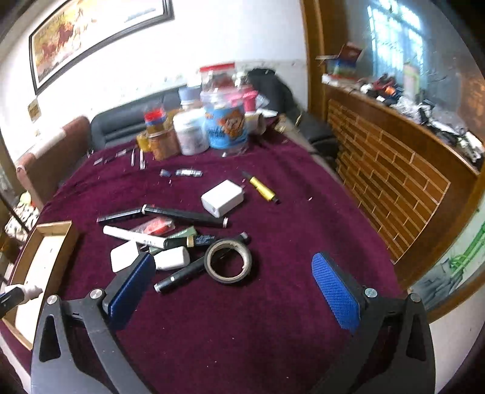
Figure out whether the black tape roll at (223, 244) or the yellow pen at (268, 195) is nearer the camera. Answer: the black tape roll
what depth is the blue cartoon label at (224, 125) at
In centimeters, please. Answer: about 39.2cm
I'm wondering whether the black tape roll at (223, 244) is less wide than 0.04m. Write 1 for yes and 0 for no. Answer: 0
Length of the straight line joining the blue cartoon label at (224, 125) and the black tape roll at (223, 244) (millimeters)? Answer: about 274mm
